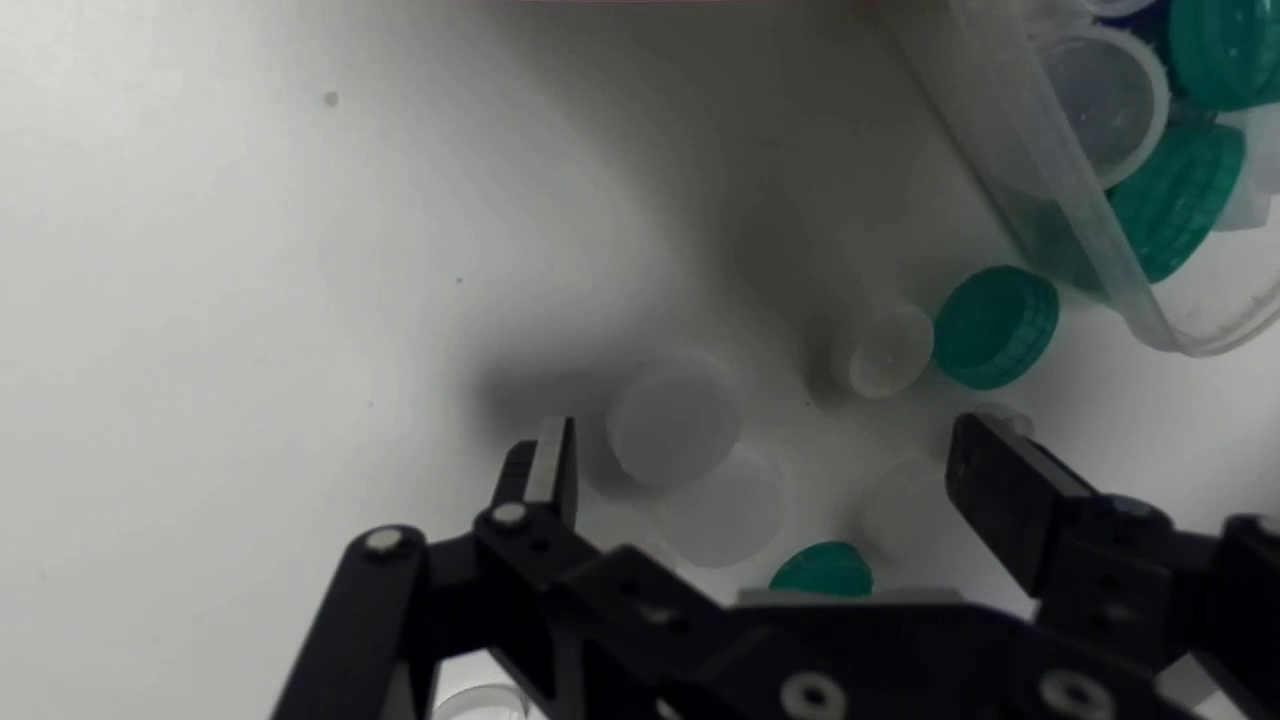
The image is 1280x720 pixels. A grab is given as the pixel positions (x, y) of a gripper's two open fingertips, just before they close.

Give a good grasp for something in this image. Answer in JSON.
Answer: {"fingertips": [[823, 414], [935, 274]]}

